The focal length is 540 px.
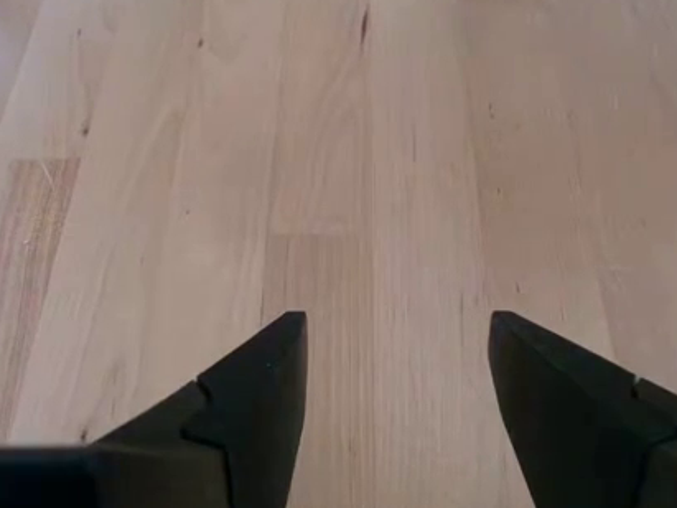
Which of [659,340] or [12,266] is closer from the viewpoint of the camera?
[659,340]

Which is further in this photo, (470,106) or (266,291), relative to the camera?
(470,106)

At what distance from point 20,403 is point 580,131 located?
270mm

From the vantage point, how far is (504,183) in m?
0.241

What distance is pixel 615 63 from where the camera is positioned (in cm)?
26.5

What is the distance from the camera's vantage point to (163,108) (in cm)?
27.1

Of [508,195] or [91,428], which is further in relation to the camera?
[508,195]

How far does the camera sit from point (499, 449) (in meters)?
0.196

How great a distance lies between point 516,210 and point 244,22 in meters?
0.178

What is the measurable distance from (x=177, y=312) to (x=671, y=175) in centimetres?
22.7

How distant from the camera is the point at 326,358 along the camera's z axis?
0.214 metres

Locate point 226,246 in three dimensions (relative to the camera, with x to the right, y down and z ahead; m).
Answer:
(-0.049, -0.003, 0.237)

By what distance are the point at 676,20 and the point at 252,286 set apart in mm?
259

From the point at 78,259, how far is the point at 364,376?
0.136m

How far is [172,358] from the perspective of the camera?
0.716 ft

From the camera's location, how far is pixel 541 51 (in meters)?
0.271

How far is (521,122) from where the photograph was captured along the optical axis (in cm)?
25.4

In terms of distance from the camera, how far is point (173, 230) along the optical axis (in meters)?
0.242

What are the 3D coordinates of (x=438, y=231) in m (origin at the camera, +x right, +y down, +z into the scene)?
(0.044, -0.010, 0.233)

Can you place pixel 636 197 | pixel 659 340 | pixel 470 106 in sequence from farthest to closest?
pixel 470 106, pixel 636 197, pixel 659 340

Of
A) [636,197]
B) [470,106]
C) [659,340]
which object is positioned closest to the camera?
[659,340]

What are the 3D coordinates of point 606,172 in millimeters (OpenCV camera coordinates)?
(123, -37, 240)

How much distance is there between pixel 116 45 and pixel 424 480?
26.5 centimetres
